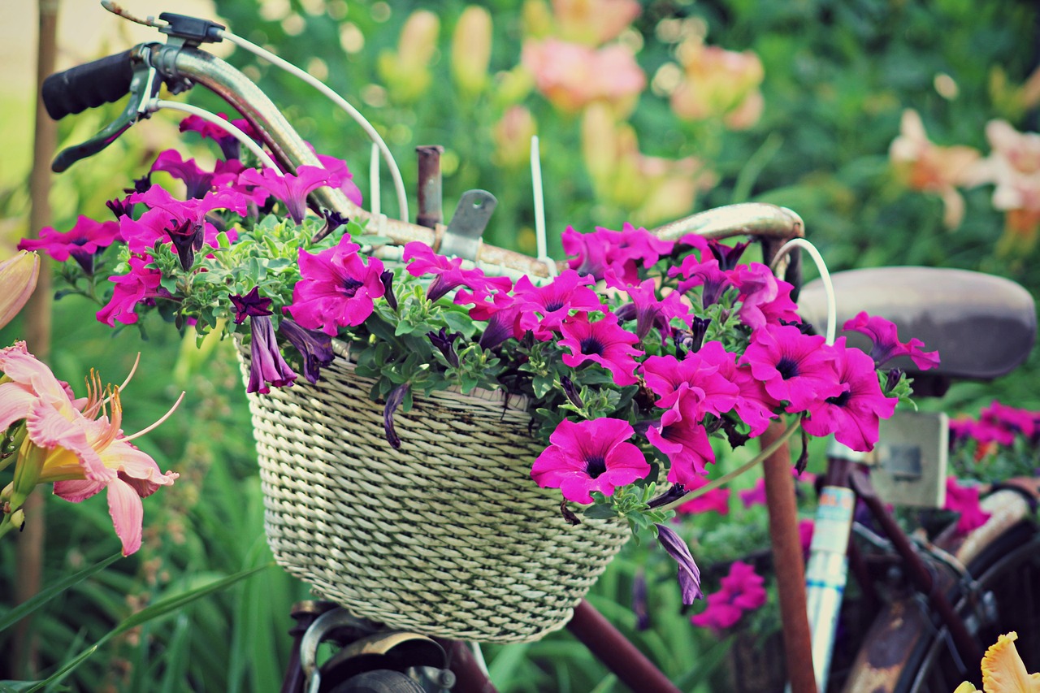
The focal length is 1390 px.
From the camera's point of view, which is nearer: the bicycle seat or the brake lever?
The brake lever

the depth at the bicycle handlebar at pixel (299, 152)?
1018 millimetres

I want to know how far the spot at pixel (372, 411) is from the camera.
943 millimetres

Please determine how far apart the black handlebar grip at pixel (88, 85) and the spot at pixel (590, 420) are.
467 millimetres

Is the gap between the camera and the wicker basket smaller than 2000 millimetres?
Yep

